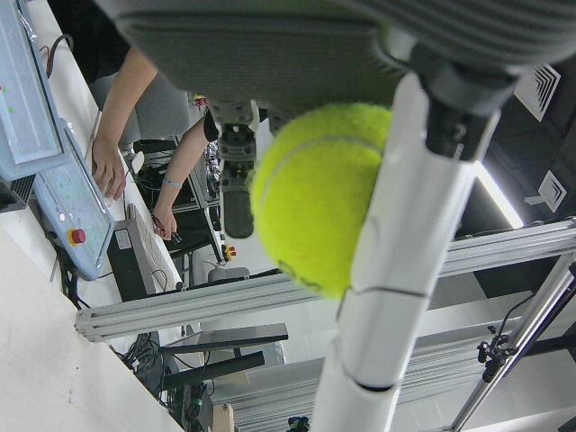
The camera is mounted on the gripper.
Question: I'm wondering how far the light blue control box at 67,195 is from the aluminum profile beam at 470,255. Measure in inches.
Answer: Somewhere around 31.3 inches.

